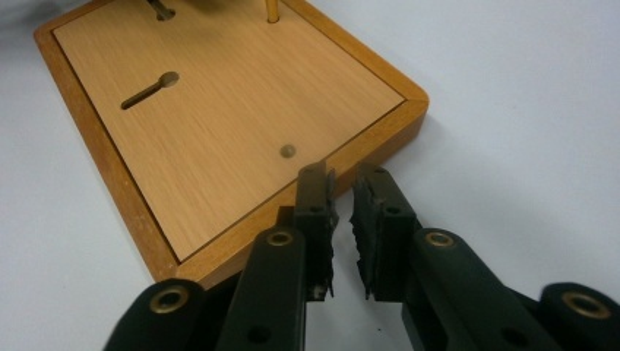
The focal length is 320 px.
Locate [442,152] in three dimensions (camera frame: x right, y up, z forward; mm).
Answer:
(57, 10, 136)

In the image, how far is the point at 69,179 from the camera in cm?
14.5

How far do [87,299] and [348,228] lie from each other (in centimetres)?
10.2

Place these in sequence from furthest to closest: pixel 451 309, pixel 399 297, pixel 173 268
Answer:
pixel 173 268
pixel 399 297
pixel 451 309

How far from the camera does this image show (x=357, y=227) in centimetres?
9.1

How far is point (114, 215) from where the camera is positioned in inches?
5.30

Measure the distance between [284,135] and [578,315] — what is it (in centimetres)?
9.7

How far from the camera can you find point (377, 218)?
0.07m

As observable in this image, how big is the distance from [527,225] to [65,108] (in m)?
0.22

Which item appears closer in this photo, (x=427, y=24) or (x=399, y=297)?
(x=399, y=297)

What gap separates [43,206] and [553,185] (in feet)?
0.71

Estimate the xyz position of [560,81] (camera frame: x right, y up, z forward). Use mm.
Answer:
(118, 44, 148)

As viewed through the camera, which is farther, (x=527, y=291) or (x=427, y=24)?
(x=427, y=24)

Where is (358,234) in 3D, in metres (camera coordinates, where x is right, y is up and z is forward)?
(0.014, -0.017, 0.090)

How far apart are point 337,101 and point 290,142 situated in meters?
0.03

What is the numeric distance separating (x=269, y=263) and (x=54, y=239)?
0.12 m

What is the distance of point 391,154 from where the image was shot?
0.439 feet

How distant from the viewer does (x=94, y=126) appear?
13.3cm

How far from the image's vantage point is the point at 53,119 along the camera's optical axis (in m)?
0.16

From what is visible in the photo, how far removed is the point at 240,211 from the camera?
109mm

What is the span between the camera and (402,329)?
4.20 inches

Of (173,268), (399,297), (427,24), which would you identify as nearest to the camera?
(399,297)

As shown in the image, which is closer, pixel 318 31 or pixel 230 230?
pixel 230 230
